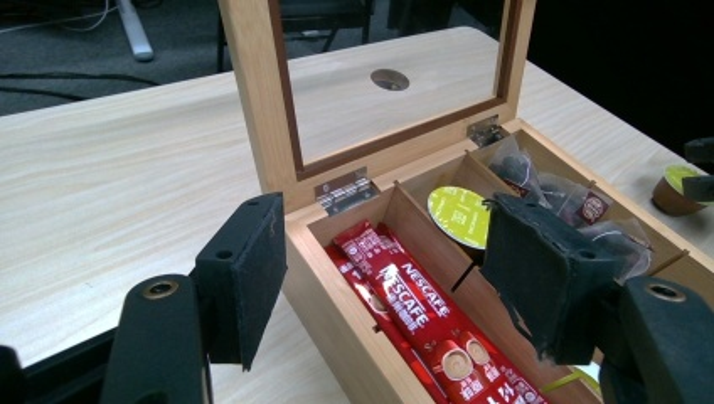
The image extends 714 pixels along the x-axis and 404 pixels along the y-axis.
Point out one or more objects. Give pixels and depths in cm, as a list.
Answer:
- sticks (421, 320): 19.4 cm

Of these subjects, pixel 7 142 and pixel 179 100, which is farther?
pixel 179 100

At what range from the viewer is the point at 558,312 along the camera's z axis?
73 millimetres

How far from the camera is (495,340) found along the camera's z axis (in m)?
0.206

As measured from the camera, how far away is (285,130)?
187mm

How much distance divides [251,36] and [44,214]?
22.5 centimetres

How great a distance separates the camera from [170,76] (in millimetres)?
1416

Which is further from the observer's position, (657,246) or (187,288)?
(657,246)

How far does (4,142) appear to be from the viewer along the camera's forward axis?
0.301 meters

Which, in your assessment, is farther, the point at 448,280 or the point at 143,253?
the point at 143,253

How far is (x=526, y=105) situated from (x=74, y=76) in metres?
1.549

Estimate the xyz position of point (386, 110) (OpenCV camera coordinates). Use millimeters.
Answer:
(19, -59, 235)

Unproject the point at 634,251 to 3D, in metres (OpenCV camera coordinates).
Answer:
(0.179, 0.032, 0.234)

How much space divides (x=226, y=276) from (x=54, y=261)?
0.817 feet

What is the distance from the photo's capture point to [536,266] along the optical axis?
0.263 feet

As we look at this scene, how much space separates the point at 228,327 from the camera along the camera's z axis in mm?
72

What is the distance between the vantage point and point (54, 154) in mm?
301

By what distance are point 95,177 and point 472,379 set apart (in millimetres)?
309
